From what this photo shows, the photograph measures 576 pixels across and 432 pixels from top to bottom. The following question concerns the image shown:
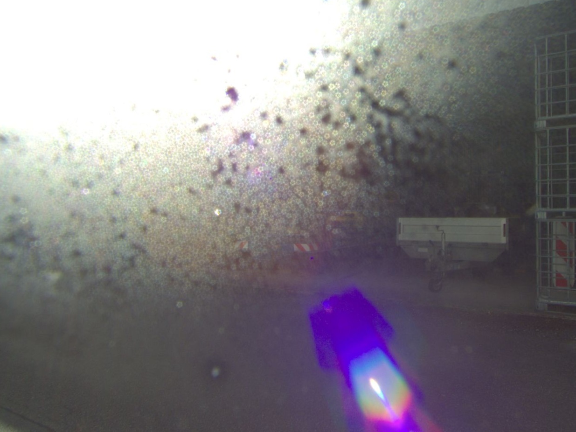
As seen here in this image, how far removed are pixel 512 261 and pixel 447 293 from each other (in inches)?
90.1

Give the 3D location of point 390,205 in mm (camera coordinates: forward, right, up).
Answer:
(12707, 2839, 272)

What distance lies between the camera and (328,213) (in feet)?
38.5

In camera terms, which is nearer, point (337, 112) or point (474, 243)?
point (474, 243)

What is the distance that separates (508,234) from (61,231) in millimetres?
12968

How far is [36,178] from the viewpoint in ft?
64.8

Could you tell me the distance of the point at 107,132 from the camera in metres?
21.7

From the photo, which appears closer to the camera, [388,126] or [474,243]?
[474,243]

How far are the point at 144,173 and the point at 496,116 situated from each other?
2247 cm

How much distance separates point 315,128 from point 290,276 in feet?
36.3

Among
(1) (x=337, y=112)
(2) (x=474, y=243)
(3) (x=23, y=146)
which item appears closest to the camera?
(2) (x=474, y=243)

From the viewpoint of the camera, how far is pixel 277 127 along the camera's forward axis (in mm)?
19318

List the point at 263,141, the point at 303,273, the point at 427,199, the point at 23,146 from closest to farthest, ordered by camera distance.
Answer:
1. the point at 303,273
2. the point at 427,199
3. the point at 263,141
4. the point at 23,146

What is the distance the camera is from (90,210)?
19441 mm

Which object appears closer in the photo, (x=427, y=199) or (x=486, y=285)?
(x=486, y=285)

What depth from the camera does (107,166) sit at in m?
30.5

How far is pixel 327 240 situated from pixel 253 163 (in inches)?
111

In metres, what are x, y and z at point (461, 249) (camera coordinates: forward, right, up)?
(7.98, 3.01, -0.56)

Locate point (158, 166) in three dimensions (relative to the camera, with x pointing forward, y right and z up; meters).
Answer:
(24.40, -6.94, 2.54)

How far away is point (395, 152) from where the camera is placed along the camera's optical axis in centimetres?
2168

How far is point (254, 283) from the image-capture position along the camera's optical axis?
27.5 ft

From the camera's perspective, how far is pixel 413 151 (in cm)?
2128

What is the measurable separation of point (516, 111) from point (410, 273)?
9.38 metres
